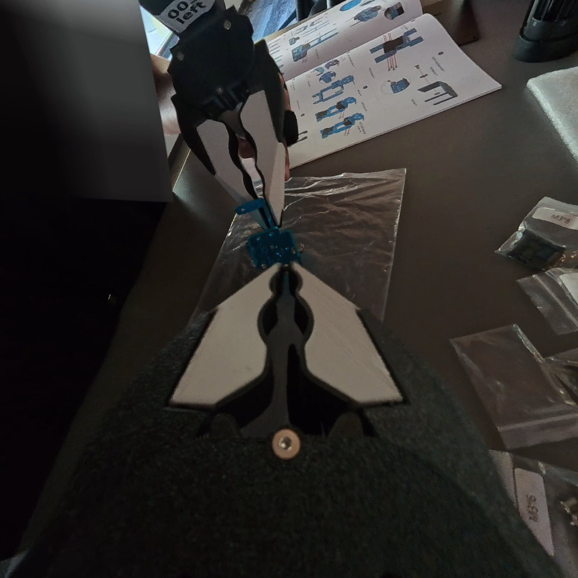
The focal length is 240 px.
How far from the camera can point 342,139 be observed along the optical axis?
286 millimetres

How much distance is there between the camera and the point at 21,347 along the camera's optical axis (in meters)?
0.197

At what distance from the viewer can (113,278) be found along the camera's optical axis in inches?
10.81

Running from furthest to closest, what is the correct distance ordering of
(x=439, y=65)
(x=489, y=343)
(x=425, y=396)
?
(x=439, y=65) → (x=489, y=343) → (x=425, y=396)

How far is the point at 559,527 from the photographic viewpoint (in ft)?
0.362

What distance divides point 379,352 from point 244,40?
0.240 m

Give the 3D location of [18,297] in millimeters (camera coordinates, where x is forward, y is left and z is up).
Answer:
(196, 218, -7)

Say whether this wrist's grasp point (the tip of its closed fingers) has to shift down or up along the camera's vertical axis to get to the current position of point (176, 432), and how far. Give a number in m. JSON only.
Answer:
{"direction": "down", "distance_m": 0.049}

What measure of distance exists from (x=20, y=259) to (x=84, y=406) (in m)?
0.144

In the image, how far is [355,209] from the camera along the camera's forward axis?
234mm

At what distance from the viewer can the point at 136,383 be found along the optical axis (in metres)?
0.068

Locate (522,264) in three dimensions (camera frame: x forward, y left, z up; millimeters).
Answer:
(165, -159, 17)

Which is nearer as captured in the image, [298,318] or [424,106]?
[298,318]

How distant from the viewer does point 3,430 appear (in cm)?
18.7

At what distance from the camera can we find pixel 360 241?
0.709 feet

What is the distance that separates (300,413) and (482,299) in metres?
0.146

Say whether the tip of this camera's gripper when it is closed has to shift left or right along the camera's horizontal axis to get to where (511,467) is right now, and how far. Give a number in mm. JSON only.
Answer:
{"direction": "right", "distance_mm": 114}

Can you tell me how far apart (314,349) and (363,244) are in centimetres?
15.8

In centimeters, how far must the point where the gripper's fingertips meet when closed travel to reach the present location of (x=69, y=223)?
23.0

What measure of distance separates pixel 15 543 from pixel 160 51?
343.7 cm

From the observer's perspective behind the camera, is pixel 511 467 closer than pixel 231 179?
Yes

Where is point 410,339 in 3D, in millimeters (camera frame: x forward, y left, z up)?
(168, -84, -35)

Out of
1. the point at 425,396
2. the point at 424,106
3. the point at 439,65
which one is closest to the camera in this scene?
the point at 425,396

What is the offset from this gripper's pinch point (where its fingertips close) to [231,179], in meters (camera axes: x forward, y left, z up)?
(0.051, 0.047, 0.076)

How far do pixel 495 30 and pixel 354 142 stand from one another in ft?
0.694

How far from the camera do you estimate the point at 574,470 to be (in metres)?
0.118

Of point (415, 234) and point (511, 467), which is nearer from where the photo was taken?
point (511, 467)
